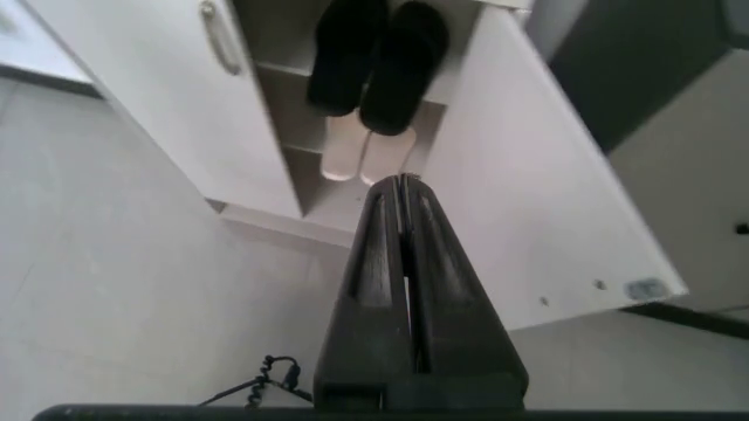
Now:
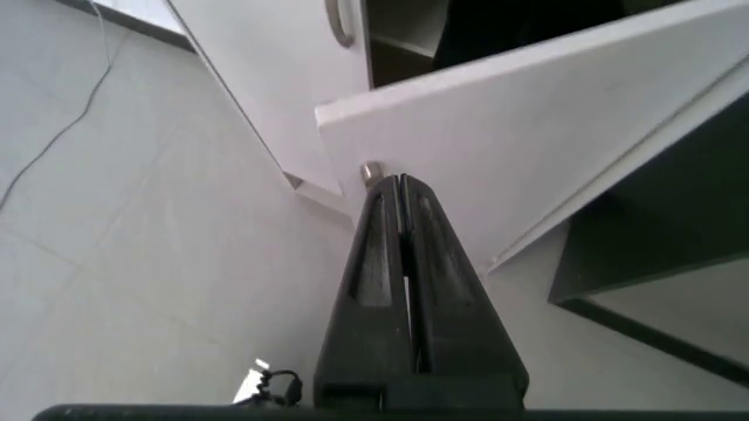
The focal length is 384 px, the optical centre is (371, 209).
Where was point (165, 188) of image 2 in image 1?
[83, 237]
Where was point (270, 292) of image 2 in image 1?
[209, 319]
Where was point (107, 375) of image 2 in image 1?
out of view
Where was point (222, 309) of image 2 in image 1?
[162, 345]
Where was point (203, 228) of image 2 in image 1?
[129, 270]
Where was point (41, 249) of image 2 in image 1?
out of view
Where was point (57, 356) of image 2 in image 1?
out of view
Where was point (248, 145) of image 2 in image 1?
[166, 181]
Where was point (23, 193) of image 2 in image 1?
out of view
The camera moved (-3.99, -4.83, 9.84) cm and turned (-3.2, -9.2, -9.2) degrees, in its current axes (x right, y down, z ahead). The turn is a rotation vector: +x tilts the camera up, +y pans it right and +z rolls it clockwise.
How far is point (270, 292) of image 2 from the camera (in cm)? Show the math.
In image 1: (209, 319)
Lens distortion: small
With the camera's turn undone = (209, 319) rotated by (3.2, 9.2, 9.2) degrees = (266, 270)
Shift in y = 270 − 292 = -22 px
Pixels from centre = 270 − 209 = 61 px
Depth = (focal length × move down − pixels from centre × move ahead) ÷ shift = (384 × (-4.83) − 61 × 9.84) ÷ (-22) = (-1854.72 − 600.24) ÷ (-22) = -2454.96 ÷ (-22) = 111.6 cm
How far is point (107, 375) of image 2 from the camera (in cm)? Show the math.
In image 1: out of view, so can't triangulate
Estimated depth ≈ 109.4 cm
